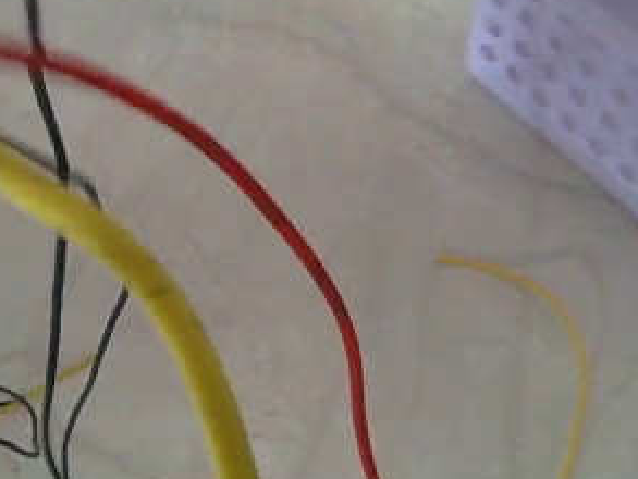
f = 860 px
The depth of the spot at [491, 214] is 13.3 inches.
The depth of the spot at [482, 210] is 13.3 inches.
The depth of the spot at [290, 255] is 12.9 inches.
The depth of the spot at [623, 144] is 12.2 inches.
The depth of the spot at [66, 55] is 15.2 inches.
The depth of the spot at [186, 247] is 13.0 inches.
